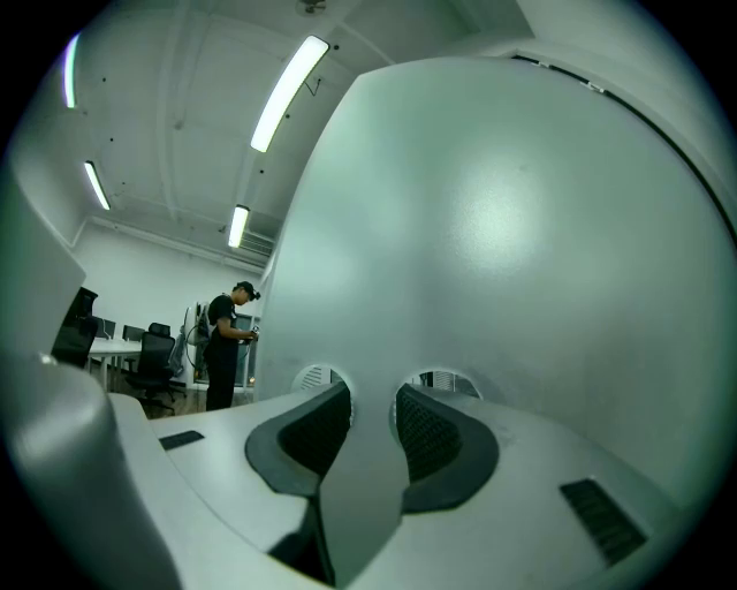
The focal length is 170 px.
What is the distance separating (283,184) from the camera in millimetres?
2514

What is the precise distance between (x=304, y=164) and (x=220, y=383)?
298.4cm

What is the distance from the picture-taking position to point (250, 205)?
2.807 meters

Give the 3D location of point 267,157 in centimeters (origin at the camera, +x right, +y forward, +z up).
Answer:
(-156.9, 200.5, 210.4)

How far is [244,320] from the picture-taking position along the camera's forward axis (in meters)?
3.582

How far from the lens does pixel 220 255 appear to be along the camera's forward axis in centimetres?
316.8

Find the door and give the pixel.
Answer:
(495,231)

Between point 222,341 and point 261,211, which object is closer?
point 222,341

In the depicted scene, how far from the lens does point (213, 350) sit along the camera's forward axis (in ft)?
3.828

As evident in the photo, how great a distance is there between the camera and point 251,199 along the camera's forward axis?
2.688 meters

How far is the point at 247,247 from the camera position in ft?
10.667

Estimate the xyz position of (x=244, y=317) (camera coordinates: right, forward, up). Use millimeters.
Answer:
(-3004, 3599, -537)

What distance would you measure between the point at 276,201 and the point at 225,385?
3.100 m

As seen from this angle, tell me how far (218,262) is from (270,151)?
2824mm

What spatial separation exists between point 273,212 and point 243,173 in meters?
1.011

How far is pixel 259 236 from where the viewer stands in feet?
10.158
